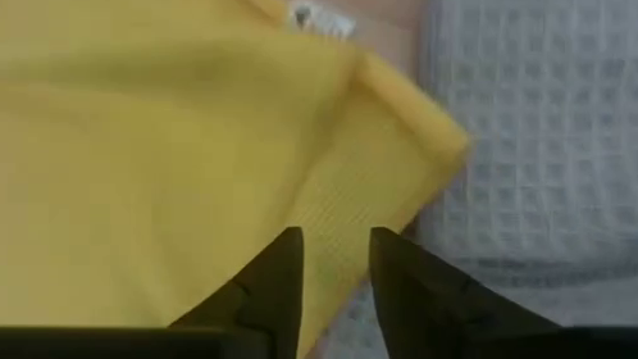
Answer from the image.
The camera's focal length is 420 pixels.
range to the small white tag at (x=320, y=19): 135 mm.
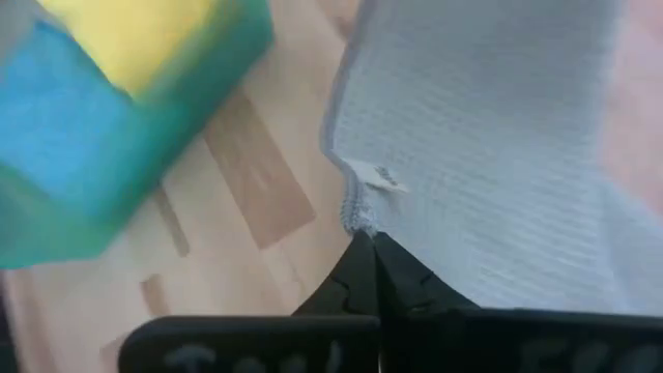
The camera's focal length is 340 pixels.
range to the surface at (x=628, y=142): 211 mm.
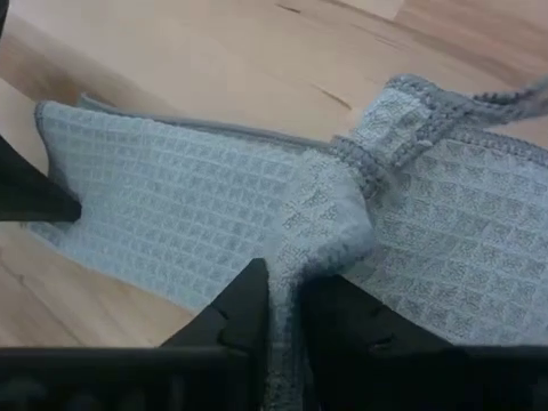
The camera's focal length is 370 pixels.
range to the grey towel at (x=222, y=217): 175 mm.
